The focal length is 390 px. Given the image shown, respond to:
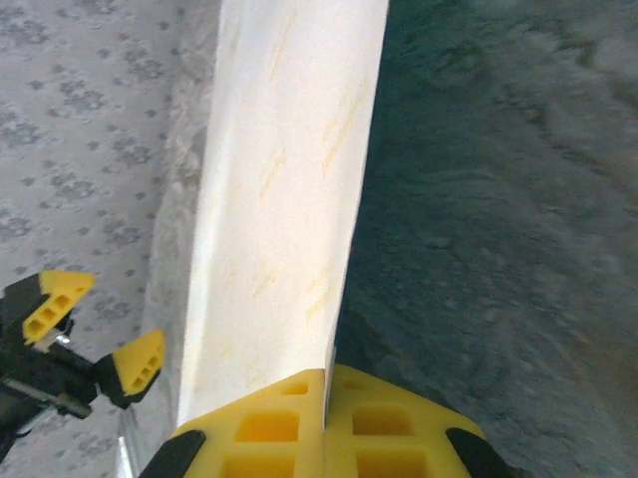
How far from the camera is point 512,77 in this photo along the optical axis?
12.4 centimetres

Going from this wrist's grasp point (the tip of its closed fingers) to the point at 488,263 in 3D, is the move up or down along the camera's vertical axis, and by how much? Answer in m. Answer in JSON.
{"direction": "up", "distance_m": 0.028}

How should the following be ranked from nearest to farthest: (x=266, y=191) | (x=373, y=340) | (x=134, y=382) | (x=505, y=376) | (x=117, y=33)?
(x=505, y=376) → (x=373, y=340) → (x=266, y=191) → (x=134, y=382) → (x=117, y=33)

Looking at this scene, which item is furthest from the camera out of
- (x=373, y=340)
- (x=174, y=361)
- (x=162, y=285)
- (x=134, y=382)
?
(x=162, y=285)

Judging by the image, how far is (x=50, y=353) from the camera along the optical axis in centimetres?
34.6

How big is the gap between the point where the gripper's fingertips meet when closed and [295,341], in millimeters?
82

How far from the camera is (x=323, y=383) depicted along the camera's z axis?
8.1 cm

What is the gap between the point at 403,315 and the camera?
0.508 feet

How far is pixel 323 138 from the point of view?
17.4 cm

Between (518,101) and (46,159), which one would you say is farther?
(46,159)

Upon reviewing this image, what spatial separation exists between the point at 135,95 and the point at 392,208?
0.48 metres

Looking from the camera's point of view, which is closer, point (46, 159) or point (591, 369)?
point (591, 369)

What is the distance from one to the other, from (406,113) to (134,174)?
18.61 inches

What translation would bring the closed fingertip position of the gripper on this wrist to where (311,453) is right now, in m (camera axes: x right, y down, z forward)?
(-0.002, -0.004, -0.036)

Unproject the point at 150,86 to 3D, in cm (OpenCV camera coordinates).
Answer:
(-22.8, -20.6, 51.8)

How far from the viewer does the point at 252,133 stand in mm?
233

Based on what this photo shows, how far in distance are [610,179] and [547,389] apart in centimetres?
6.0

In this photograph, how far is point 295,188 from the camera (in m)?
0.19

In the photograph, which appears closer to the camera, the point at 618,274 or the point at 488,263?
the point at 618,274

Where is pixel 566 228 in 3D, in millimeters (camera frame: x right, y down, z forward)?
(69, -3, 108)

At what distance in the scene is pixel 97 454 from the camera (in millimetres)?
611

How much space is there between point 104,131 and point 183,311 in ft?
0.93

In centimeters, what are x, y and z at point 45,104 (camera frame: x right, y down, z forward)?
(-33.2, -16.4, 46.5)

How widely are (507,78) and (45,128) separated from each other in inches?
20.94

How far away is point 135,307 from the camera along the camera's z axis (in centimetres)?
57.8

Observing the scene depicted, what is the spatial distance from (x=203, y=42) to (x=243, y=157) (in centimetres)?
22.8

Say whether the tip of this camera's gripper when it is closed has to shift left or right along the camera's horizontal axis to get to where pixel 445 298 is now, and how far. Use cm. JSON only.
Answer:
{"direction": "right", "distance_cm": 4.4}
